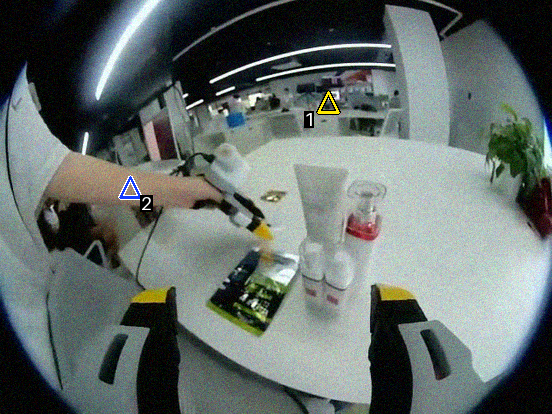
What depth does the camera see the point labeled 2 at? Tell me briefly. Maybe 0.233 m.
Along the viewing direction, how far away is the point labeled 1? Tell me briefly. The depth is 4.318 m.
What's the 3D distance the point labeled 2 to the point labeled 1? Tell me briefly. It comes to 5.324 m.
